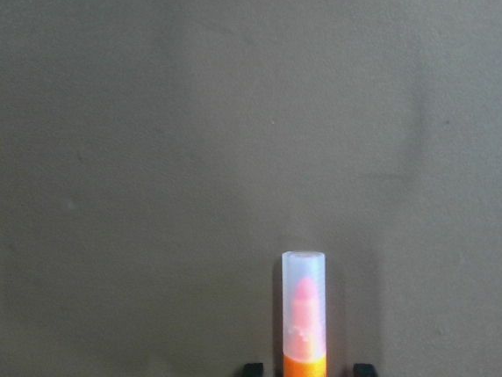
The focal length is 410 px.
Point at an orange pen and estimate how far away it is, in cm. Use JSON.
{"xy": [303, 266], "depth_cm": 14.8}
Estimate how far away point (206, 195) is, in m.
0.155
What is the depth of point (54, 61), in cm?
15.8
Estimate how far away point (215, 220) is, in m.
0.155
